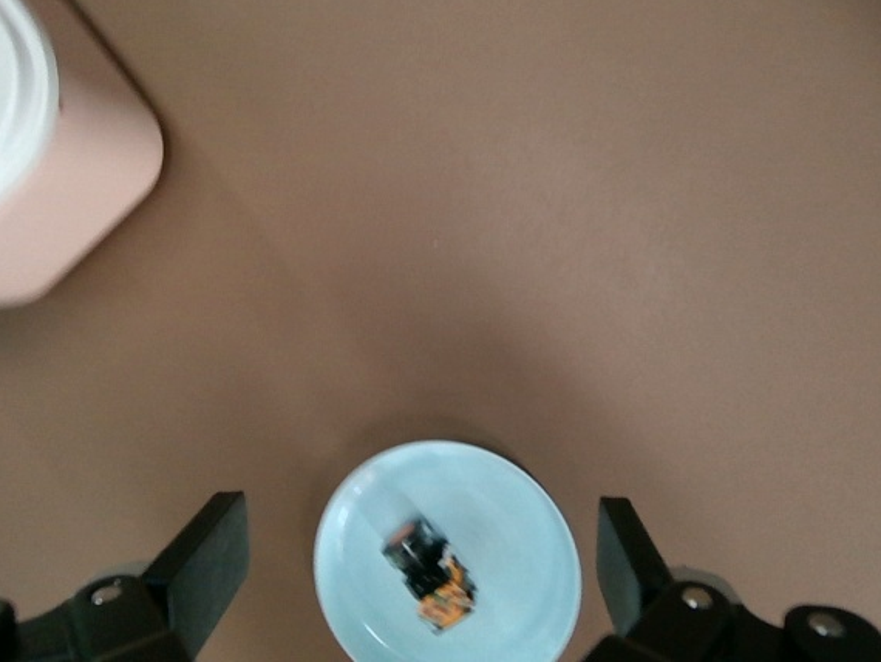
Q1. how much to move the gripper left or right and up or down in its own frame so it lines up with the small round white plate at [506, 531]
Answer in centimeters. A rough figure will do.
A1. right by 4 cm and down by 13 cm

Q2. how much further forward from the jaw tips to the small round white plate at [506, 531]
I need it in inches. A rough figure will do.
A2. 9 in

